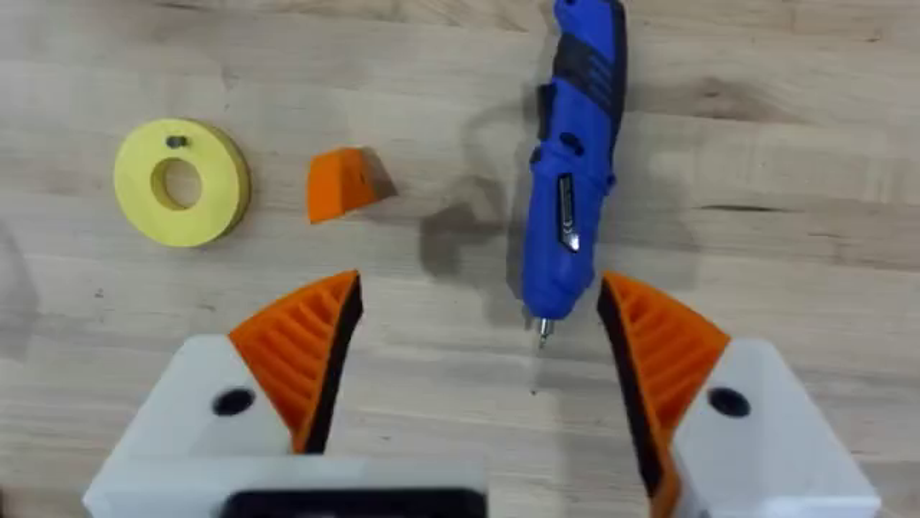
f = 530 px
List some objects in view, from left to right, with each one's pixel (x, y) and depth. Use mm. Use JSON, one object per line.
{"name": "yellow tape roll", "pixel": [141, 161], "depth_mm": 364}
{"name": "orange plastic block", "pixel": [338, 180], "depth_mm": 303}
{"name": "blue electric screwdriver", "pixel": [581, 108], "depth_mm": 323}

